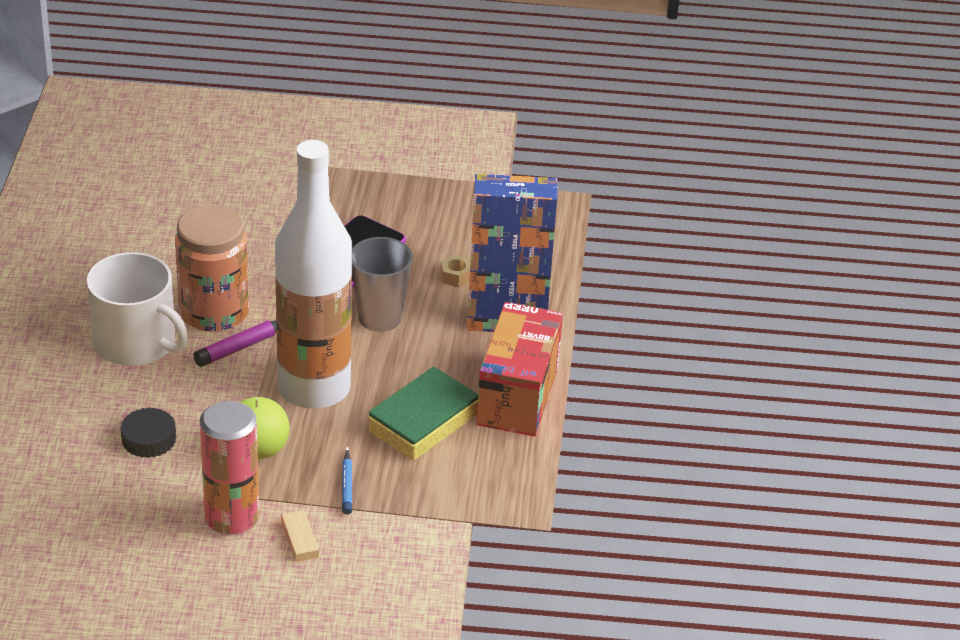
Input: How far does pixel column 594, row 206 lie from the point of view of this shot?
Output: ~3.69 meters
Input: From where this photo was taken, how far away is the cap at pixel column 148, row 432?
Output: ~2.20 meters
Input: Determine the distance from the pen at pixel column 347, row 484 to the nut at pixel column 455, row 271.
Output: ~0.35 meters
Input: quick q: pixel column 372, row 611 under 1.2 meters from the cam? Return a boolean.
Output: false
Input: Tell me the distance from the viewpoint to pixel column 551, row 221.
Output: ~2.27 meters
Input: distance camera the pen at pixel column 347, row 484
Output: ~2.17 meters
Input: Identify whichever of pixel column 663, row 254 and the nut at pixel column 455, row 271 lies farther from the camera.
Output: pixel column 663, row 254
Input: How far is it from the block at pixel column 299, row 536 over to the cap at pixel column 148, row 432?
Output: ~0.21 meters
